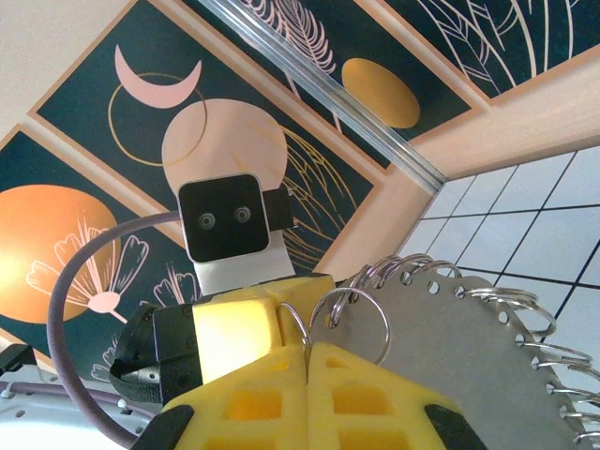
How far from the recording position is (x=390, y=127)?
788 millimetres

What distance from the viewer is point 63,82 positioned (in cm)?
69.6

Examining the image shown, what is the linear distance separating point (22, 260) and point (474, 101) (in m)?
0.831

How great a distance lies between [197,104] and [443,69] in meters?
0.468

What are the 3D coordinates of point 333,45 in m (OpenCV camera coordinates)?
(0.061, -0.333, 0.669)

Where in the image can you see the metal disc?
[469, 356]

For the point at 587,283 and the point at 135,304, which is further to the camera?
the point at 135,304

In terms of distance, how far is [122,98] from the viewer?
2.358 ft

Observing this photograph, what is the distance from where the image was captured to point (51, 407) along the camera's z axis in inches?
11.01

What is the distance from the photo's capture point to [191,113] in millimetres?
746

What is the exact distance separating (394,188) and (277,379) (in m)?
0.792

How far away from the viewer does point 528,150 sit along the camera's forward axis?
57.9 centimetres

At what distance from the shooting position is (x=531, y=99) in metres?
0.498

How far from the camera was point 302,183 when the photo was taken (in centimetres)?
78.8

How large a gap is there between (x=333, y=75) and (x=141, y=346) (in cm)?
67.0

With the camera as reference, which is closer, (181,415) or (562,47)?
(181,415)

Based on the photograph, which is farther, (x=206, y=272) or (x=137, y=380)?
(x=137, y=380)

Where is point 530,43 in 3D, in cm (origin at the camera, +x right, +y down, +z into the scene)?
(27.2, -21.8, 43.2)
